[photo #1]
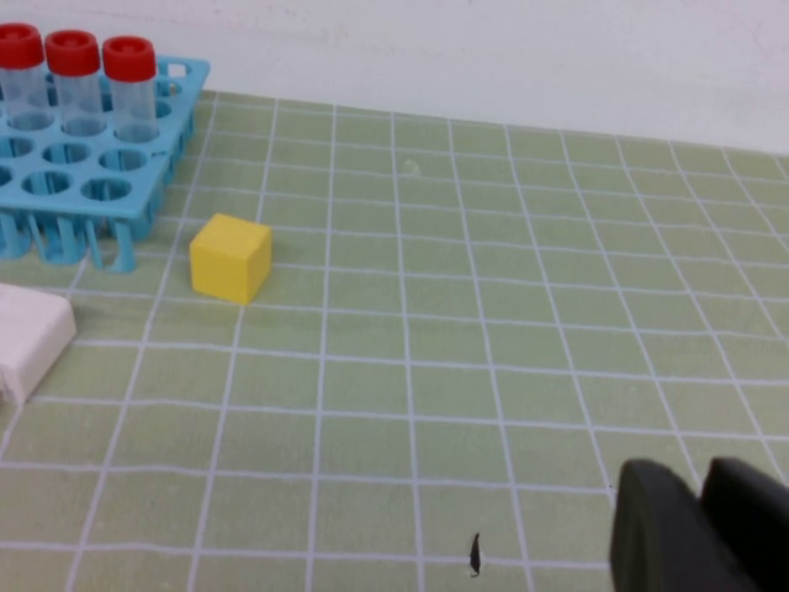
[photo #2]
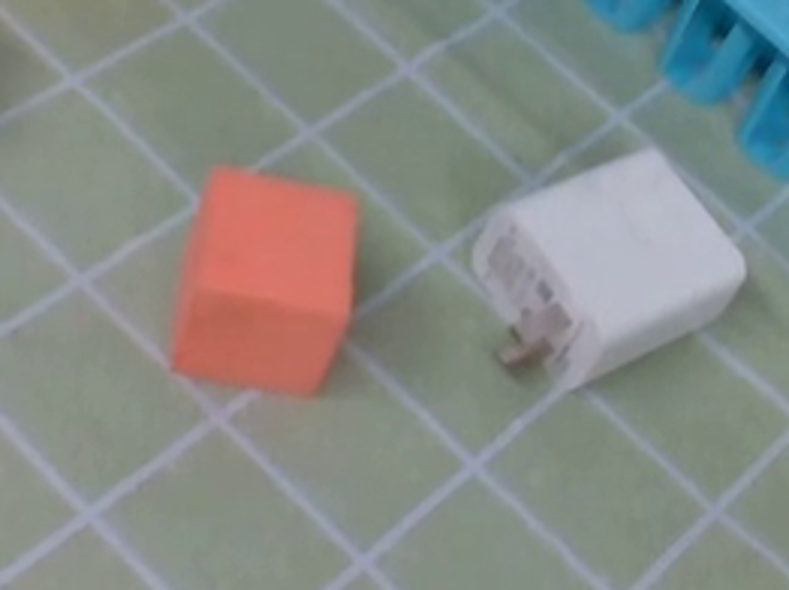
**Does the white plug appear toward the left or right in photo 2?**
right

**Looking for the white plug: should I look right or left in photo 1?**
left

